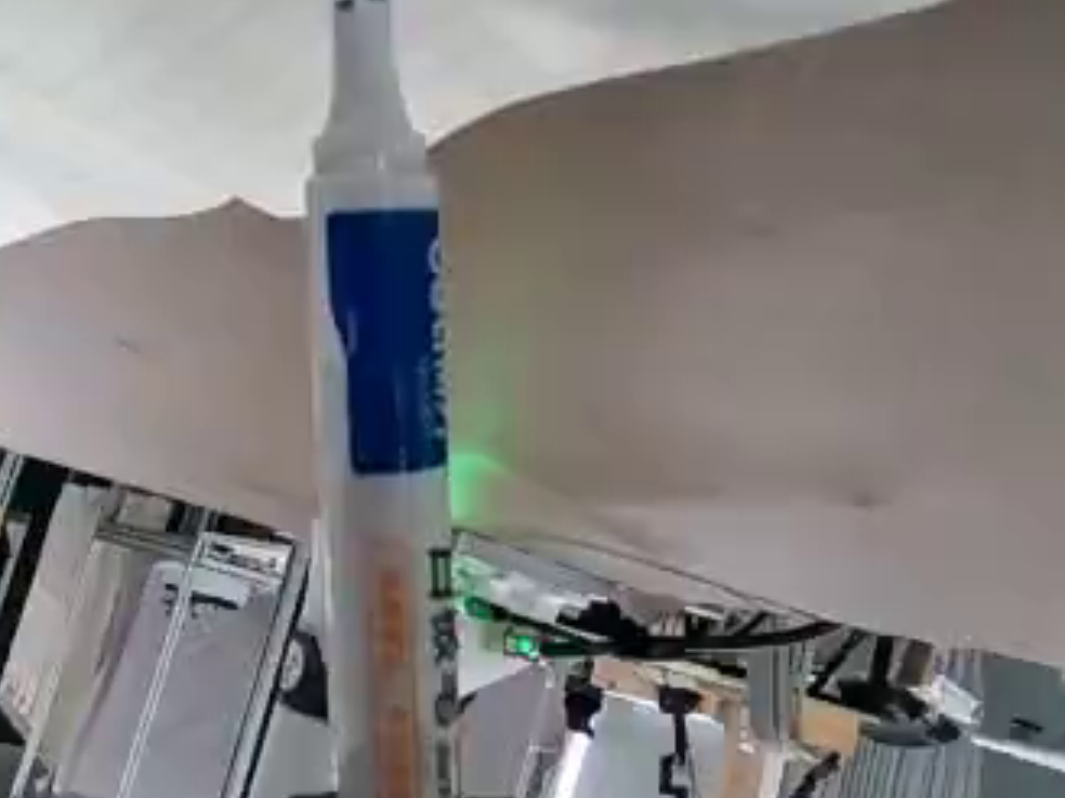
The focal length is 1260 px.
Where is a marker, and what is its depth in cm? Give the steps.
Pixel: (375, 562)
Endpoints: (320, 514), (449, 511)
Span in pixels = √((449 − 320)² + (514 − 511)²) = 129 px
Physical span ≈ 1.3 cm
Depth = focal length × physical span ÷ span in pixels = 1260 × 1.3 ÷ 129 = 12.7 cm
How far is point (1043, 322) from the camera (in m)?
0.209
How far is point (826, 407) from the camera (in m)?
0.294
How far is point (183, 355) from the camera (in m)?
0.461
